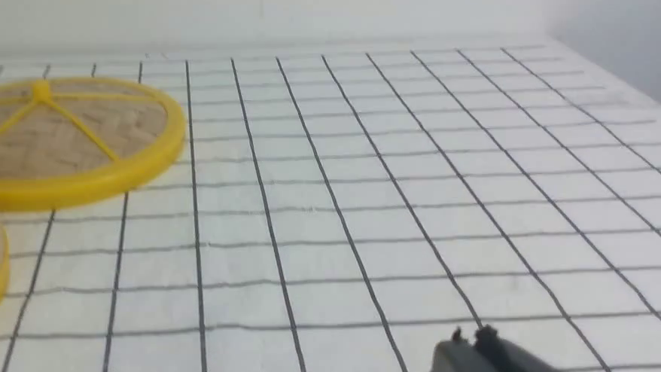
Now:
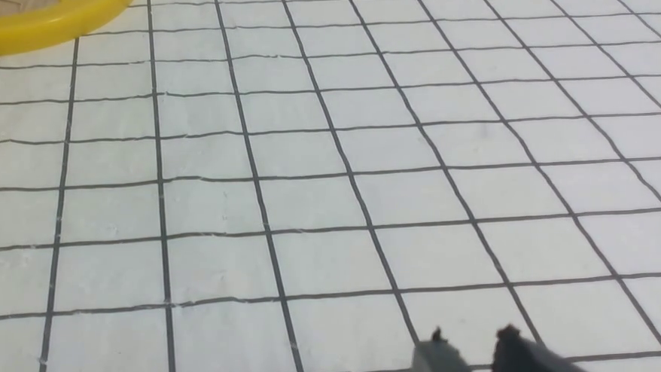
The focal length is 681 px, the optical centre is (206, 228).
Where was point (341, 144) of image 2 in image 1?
[375, 294]
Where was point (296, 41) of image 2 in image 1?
[330, 194]
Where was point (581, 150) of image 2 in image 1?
[611, 303]
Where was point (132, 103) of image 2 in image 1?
[177, 254]
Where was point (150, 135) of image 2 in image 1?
[193, 284]
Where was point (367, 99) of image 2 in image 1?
[399, 251]
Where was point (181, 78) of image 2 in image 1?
[222, 230]
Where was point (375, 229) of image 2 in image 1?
out of view
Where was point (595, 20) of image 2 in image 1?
[616, 175]
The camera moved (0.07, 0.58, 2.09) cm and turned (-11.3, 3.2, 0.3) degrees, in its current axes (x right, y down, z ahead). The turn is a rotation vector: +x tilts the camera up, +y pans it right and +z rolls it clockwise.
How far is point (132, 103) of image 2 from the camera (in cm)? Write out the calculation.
In image 1: (177, 254)
Lens distortion: small
Corrected for the turn = (177, 254) rotated by (11.3, -3.2, -0.3) degrees = (138, 119)
Shift in y = 119 - 103 = 16 px
Pixels from centre = 119 - 228 = -109 px
Depth = (focal length · move down - pixels from centre · move ahead) / shift = (681 · 0.58 - (-109) · 2.09) / 16 = (394.98 - (-227.81)) / 16 = 622.79 / 16 = 38.9 cm
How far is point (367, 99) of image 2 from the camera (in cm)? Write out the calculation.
In image 1: (399, 251)
Lens distortion: small
Corrected for the turn = (399, 251) rotated by (11.3, -3.2, -0.3) degrees = (360, 115)
Shift in y = 115 - 99 = 16 px
Pixels from centre = 115 - 228 = -113 px
Depth = (focal length · move down - pixels from centre · move ahead) / shift = (681 · 0.58 - (-113) · 2.09) / 16 = (394.98 - (-236.17)) / 16 = 631.15 / 16 = 39.4 cm
